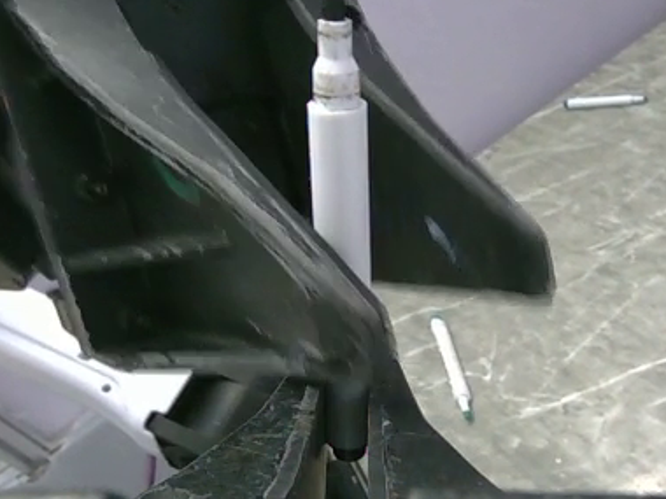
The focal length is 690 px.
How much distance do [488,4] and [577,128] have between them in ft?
0.51

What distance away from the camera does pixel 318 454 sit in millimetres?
90

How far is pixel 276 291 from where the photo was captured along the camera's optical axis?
4.84 inches

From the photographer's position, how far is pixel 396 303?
62.7 cm

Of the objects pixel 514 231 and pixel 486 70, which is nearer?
pixel 514 231

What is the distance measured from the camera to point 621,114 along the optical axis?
657 mm

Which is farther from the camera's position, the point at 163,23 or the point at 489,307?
the point at 489,307

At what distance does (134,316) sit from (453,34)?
61.4 cm

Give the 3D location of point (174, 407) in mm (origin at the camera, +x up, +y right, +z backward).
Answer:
(-97, -97, -424)

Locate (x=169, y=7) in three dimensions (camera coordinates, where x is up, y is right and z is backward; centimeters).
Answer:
(5.5, -3.7, -16.3)

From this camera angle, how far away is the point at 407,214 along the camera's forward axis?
14.7cm

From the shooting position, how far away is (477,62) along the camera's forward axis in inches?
28.44

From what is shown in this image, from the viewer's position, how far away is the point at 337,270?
11.1 centimetres

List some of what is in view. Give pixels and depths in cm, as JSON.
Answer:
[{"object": "white pen", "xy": [339, 161], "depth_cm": 11.1}, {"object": "teal-tipped pen", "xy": [451, 370], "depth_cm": 53.0}]

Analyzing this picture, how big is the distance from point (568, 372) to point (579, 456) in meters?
0.07

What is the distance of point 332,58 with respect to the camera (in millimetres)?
108

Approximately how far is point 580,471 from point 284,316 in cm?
36.3

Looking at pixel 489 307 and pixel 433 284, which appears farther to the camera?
pixel 489 307
